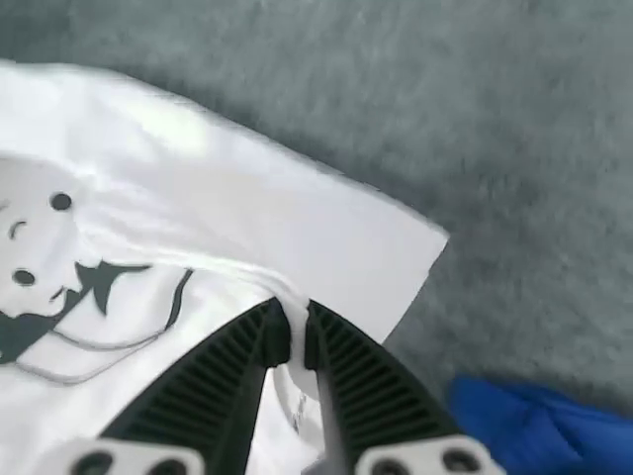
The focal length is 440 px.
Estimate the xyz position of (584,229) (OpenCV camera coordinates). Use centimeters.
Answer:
(15.4, -0.5, 26.8)

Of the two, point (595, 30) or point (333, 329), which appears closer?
point (333, 329)

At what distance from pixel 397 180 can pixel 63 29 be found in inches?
7.40

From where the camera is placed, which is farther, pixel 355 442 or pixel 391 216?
pixel 391 216

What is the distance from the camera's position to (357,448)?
0.265 ft

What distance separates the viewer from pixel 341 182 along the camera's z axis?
238 mm

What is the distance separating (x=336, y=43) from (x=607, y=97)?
16.4 cm

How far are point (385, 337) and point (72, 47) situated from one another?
0.220 m

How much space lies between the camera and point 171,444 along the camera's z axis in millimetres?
77

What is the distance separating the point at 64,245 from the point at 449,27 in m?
0.231

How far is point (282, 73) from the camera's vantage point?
23.9 cm

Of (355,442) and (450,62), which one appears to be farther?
(450,62)

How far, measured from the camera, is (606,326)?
275 mm

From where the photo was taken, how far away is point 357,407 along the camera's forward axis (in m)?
0.090

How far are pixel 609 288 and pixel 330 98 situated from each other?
0.668 ft

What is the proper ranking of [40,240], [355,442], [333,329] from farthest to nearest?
1. [40,240]
2. [333,329]
3. [355,442]

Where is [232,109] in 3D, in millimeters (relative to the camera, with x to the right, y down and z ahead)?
(-50, -68, 237)

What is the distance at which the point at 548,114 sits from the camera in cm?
26.0

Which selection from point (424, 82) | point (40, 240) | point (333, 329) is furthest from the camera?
point (424, 82)

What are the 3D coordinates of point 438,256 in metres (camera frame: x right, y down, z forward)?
(0.065, 0.011, 0.257)

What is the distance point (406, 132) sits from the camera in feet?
0.819

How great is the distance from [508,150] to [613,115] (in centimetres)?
7.0

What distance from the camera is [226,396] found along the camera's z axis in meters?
0.091
